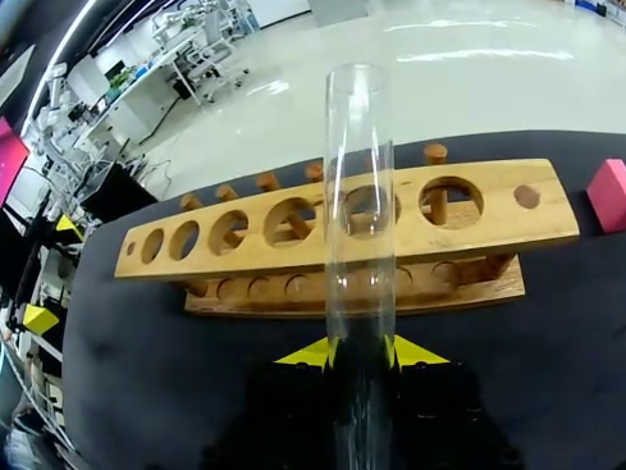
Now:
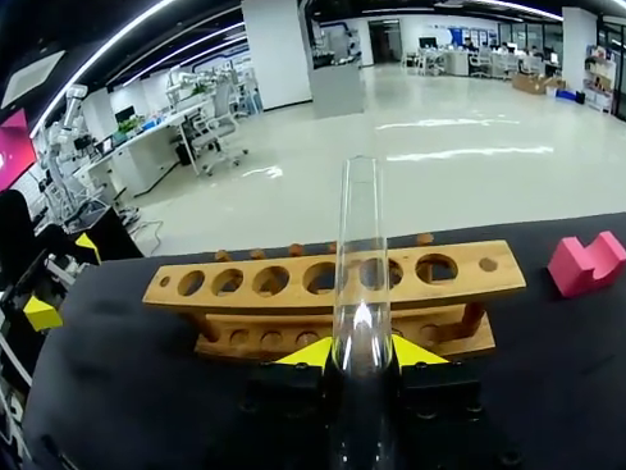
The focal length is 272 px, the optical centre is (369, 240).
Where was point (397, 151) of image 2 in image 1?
[408, 52]
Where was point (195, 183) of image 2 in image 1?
[198, 113]
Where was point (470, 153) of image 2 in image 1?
[486, 53]
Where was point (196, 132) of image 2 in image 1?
[191, 64]
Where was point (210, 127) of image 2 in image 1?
[205, 56]
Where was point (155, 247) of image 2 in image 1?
[166, 188]
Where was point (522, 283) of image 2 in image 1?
[573, 230]
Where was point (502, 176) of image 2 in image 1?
[521, 77]
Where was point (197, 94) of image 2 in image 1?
[186, 28]
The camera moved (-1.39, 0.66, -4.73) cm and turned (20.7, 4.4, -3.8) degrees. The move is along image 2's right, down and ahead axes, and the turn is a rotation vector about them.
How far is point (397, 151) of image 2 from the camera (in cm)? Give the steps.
Same point in image 1: (408, 52)
Lens distortion: too large to triangulate
Depth ≈ 239.8 cm
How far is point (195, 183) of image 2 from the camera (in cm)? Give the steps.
Same point in image 1: (198, 113)
Lens distortion: too large to triangulate
Depth ≈ 244.2 cm
